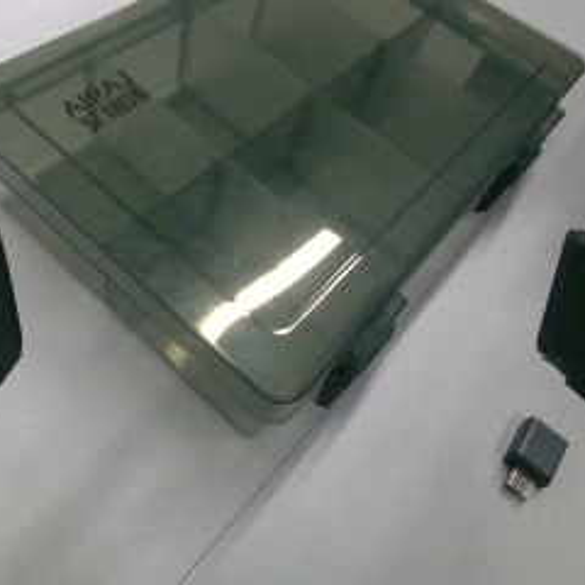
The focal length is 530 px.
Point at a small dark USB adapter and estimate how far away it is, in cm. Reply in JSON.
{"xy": [535, 452], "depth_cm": 17.2}
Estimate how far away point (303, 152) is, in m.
0.207
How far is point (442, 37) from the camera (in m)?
0.236
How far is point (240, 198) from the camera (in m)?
0.157
